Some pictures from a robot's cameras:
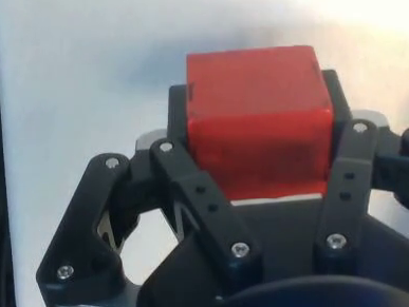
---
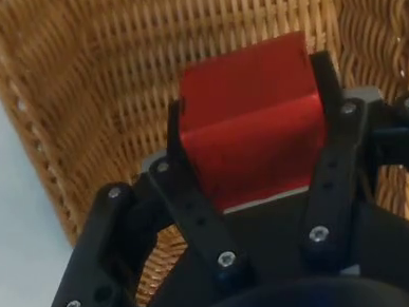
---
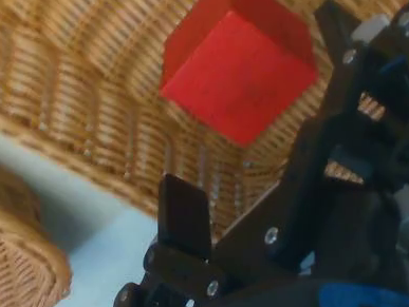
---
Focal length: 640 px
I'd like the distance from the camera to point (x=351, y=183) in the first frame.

149 millimeters.

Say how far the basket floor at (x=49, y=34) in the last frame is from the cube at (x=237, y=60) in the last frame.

108 millimeters.

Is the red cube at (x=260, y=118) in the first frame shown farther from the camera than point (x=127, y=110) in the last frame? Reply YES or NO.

NO.

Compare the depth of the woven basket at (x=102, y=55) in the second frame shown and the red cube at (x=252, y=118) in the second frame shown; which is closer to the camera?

The red cube.

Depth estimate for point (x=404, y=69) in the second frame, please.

305 millimeters.

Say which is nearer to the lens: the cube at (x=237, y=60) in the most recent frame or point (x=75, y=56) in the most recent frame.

The cube at (x=237, y=60) in the most recent frame.

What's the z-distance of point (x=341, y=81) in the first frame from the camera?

310 millimeters.

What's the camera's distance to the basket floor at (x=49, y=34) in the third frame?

325 millimeters.

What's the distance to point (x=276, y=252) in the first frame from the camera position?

140 millimeters.

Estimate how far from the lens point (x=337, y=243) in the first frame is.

133 millimeters.

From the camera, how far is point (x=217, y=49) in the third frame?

267 millimeters.

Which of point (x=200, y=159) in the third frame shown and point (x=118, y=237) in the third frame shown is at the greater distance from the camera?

Point (x=118, y=237) in the third frame shown.

